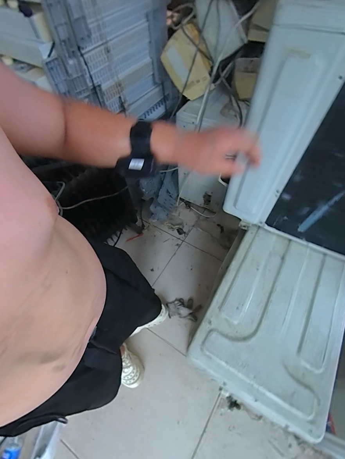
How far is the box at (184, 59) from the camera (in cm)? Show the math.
Edge pixels: (173, 33), (204, 93)
Real size ≈ 36.0 cm
Size in pixels = √((204 - 173)² + (93 - 33)²) = 68 px
Focal length ≈ 220 px
Distance from the camera = focal length · real size / size in pixels = 220 · 36.0 / 68 = 116.5 cm
